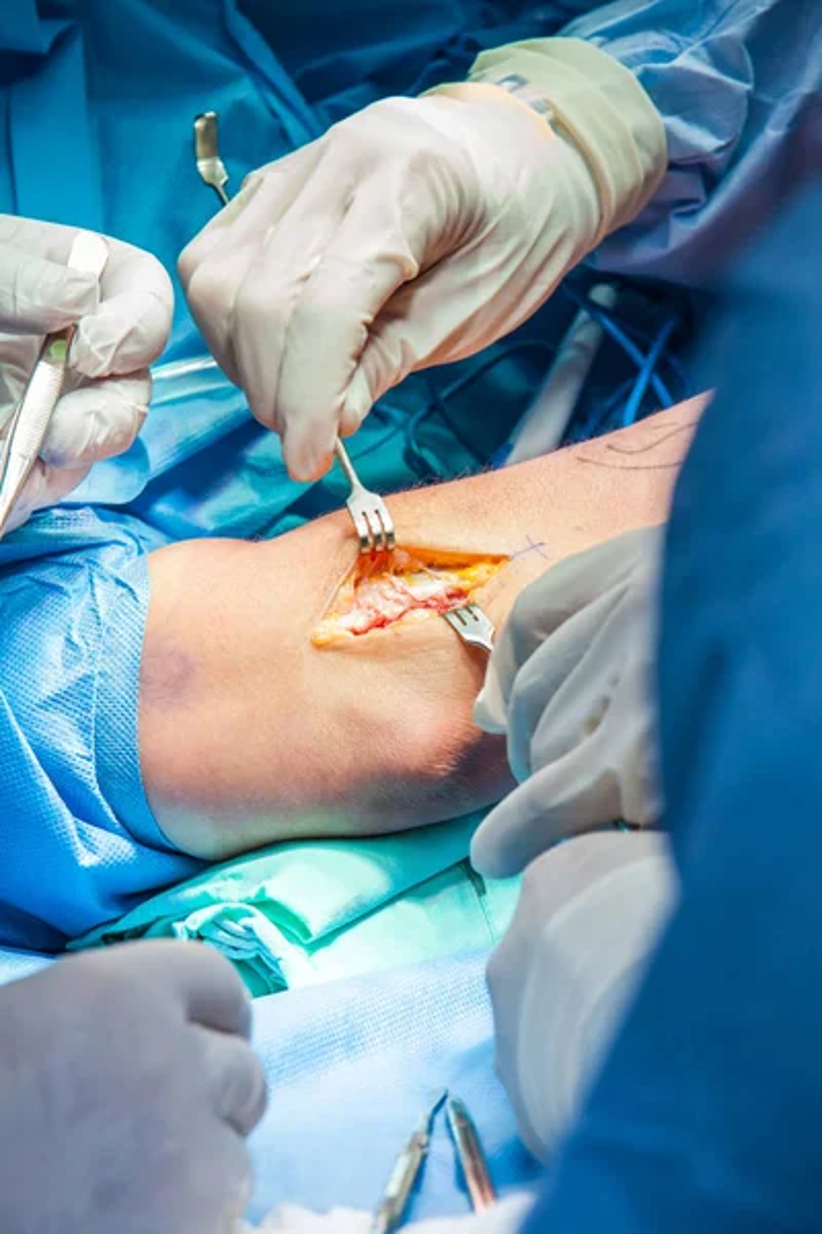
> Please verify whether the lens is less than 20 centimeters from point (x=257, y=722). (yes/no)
no
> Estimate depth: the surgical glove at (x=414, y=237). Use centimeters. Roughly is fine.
55 centimeters
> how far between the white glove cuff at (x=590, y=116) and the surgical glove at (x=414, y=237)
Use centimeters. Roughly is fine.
10 centimeters
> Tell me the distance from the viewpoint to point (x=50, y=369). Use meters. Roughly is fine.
0.54 meters
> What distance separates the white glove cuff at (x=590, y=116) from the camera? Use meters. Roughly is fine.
0.61 meters
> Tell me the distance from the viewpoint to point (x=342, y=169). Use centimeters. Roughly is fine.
57 centimeters
